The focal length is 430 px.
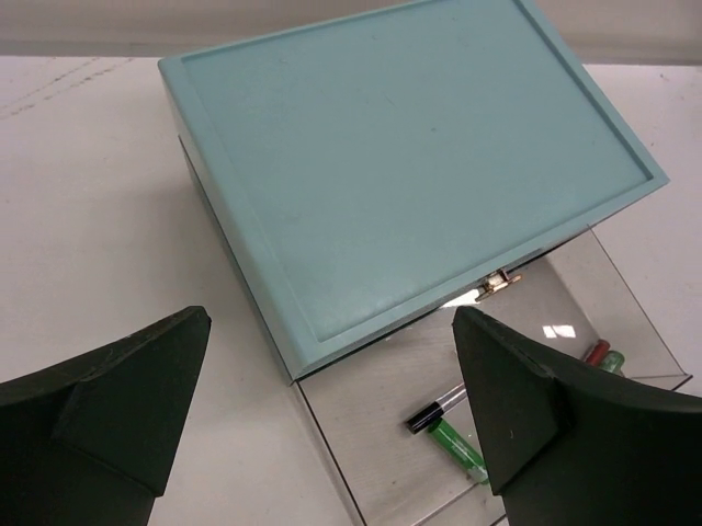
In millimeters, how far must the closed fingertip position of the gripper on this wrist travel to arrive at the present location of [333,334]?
102

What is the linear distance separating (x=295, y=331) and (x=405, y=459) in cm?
21.2

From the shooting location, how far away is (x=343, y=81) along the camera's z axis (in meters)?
0.315

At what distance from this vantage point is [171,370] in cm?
11.6

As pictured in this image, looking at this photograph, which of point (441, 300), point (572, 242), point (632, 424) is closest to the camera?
point (632, 424)

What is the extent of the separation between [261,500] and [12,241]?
0.322 meters

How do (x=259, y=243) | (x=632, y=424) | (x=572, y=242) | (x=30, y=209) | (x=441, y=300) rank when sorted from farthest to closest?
1. (x=572, y=242)
2. (x=30, y=209)
3. (x=441, y=300)
4. (x=259, y=243)
5. (x=632, y=424)

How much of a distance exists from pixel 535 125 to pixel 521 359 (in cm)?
29.6

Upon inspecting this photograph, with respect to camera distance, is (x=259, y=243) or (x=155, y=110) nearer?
(x=259, y=243)

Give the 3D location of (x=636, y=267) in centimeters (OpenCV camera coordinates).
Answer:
(33.8, -0.1, 50.8)

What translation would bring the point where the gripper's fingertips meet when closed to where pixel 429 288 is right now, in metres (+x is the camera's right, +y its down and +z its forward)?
(0.053, -0.004, 0.122)

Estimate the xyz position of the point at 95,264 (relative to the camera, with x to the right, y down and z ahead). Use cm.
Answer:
(-23.9, -0.4, 39.4)

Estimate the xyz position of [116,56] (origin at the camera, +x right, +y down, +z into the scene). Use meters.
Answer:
(-0.271, -0.244, 0.485)

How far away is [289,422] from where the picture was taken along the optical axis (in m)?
0.378

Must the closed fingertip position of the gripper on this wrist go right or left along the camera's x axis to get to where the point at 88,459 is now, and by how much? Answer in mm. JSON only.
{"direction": "left", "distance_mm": 44}

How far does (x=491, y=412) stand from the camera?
0.113 metres

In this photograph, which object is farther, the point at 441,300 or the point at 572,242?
the point at 572,242

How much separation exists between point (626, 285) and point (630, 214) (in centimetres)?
10.5

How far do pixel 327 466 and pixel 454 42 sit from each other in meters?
0.375

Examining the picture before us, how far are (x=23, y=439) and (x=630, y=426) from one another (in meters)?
0.087

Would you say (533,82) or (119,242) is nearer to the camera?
(533,82)

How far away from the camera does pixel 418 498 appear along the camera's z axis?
0.376 meters

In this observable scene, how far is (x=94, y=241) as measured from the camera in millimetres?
401

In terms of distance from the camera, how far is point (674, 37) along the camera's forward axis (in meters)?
0.629

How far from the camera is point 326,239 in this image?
26.9cm

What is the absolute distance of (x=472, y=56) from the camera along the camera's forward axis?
0.349 metres

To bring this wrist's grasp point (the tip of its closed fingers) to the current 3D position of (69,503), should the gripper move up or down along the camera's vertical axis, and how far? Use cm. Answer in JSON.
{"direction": "down", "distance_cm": 2.5}
